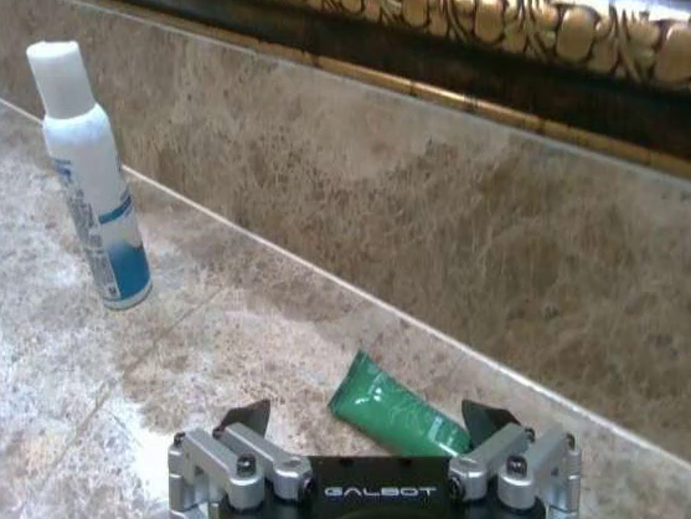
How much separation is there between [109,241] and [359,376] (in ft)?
0.614

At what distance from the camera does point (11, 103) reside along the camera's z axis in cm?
54.6

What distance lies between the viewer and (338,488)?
0.410 feet

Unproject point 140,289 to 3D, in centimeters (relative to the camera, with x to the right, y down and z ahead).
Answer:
(-15.9, 1.8, 31.2)

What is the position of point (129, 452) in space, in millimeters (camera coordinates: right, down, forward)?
(-127, 85, 233)

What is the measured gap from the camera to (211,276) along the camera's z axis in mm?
337

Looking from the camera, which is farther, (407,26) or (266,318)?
(266,318)

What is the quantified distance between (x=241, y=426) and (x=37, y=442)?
6.71 inches

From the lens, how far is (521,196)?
9.22 inches

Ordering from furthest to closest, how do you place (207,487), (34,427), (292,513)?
1. (34,427)
2. (207,487)
3. (292,513)

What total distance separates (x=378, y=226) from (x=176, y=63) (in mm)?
207

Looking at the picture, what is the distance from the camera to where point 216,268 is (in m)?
0.343

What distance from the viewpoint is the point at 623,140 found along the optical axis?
0.202m

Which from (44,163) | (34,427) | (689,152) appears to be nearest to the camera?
(689,152)

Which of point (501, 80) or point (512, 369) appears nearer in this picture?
point (501, 80)

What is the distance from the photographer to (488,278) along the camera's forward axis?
0.263m

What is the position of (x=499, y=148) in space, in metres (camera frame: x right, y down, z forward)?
(0.088, -0.047, 0.232)

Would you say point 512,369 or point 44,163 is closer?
point 512,369

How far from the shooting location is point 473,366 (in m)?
0.282

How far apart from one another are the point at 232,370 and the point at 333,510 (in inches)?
6.85

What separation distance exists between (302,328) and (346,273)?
0.053 meters

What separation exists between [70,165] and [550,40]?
0.277 m

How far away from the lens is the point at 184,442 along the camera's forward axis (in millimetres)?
146
